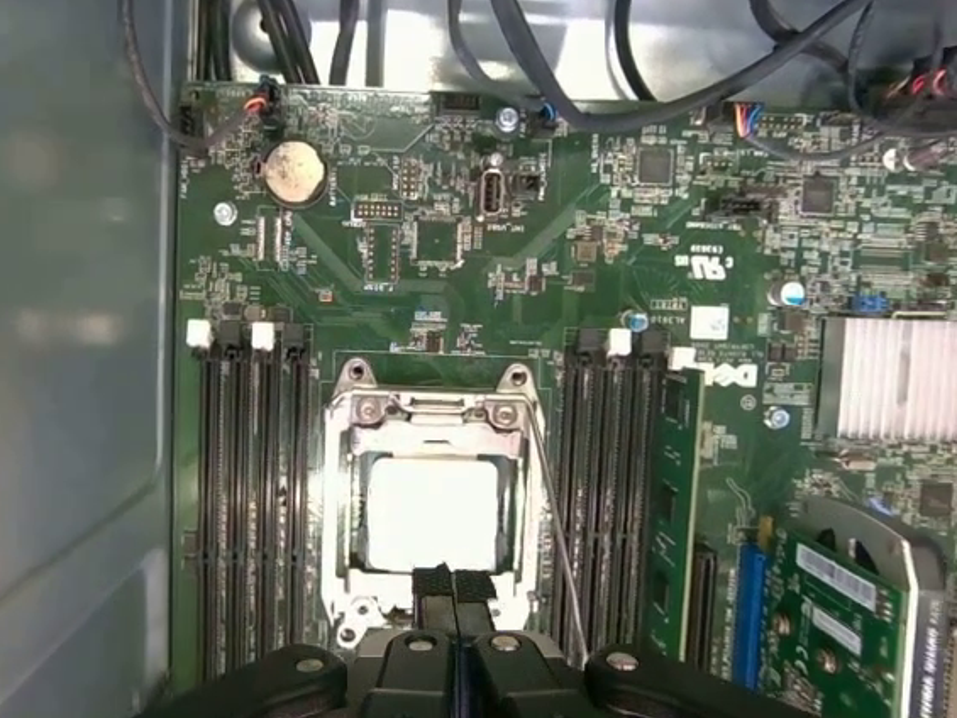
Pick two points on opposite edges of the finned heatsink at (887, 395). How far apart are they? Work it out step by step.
Real span ≈ 4.2 cm
Opposite edges: (887, 319), (887, 439)
Apparent span = 439 − 319 = 120 px
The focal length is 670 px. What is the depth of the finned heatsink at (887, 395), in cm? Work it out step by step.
Depth = focal length × real span ÷ apparent span = 670 × 4.2 ÷ 120 = 23.4 cm
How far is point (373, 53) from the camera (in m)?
0.244
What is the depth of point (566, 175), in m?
0.233
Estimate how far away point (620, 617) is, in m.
0.241
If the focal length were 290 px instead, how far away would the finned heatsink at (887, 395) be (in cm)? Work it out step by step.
Depth = focal length × real span ÷ apparent span = 290 × 4.2 ÷ 120 = 10.2 cm
